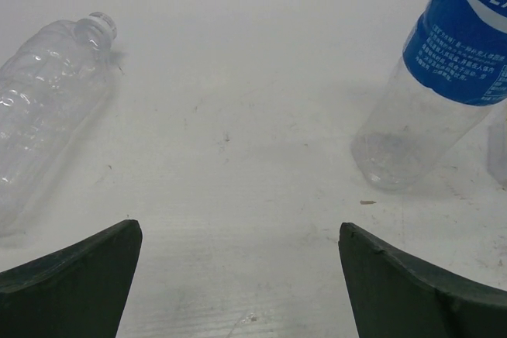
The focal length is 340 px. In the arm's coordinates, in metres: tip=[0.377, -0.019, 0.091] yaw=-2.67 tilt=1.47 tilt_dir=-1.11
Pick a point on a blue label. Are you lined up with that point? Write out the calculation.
Blue label: at (481, 42)
Going straight down, the gripper lands at: (233, 287)
Error right in the picture ≈ 0.111 m
Error up in the picture ≈ 0.078 m
Picture right, in the arm's axes = (cos(yaw), sin(yaw)) = (cos(-2.67), sin(-2.67)) = (-0.891, -0.454)
Picture up, in the arm's axes = (-sin(yaw), cos(yaw)) = (0.454, -0.891)
Move = error right × picture right + error up × picture up = 0.111 × (-0.891, -0.454) + 0.078 × (0.454, -0.891) = (-0.063, -0.120) m
New position = tip + move = (0.377, -0.019) + (-0.063, -0.120) = (0.314, -0.139) m
Distance to move = √((-0.063)² + (-0.120)²) = 0.136 m
Lined up (within 0.02 m)? 0.136 ≥ 0.02, so no
